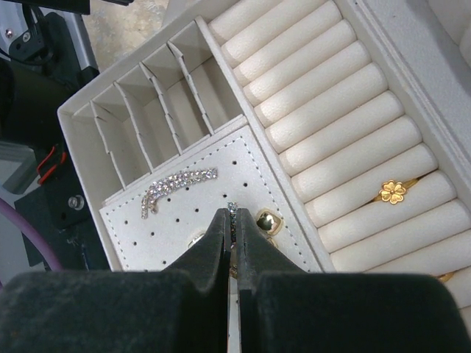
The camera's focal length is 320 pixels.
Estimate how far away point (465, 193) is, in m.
0.125
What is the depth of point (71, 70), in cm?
29.0
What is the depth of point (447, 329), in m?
0.030
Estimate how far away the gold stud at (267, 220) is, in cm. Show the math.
Actual size ≈ 1.2 cm
Opposite edges: (259, 214), (279, 230)
Size in the image = sqrt((279 - 259)^2 + (230 - 214)^2) = 26 px
Depth = focal length * actual size / size in the image = 320 * 1.2 / 26 = 14.8 cm
